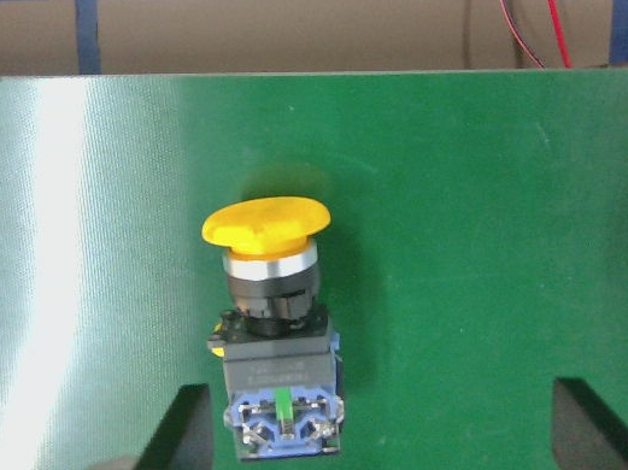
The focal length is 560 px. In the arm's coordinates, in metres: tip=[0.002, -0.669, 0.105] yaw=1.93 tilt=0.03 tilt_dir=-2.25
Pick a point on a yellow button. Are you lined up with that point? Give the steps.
Yellow button: pixel (263, 229)
Spot straight below the gripper: (372, 348)
Gap right in the picture ≈ -0.033 m
Gap up in the picture ≈ 0.046 m
Picture right, in the arm's axes = (cos(yaw), sin(yaw)) = (cos(1.93), sin(1.93)) = (-0.352, 0.936)
Picture up, in the arm's axes = (-sin(yaw), cos(yaw)) = (-0.936, -0.352)
Move = gap right * picture right + gap up * picture up = -0.033 * (-0.352, 0.936) + 0.046 * (-0.936, -0.352) = (-0.031, -0.047) m
Goal = tip + move = (0.002, -0.669) + (-0.031, -0.047) = (-0.029, -0.716) m
Distance to move = sqrt((-0.031)^2 + (-0.047)^2) = 0.056 m
Lined up (within 0.02 m)? 0.056 >= 0.02, so no
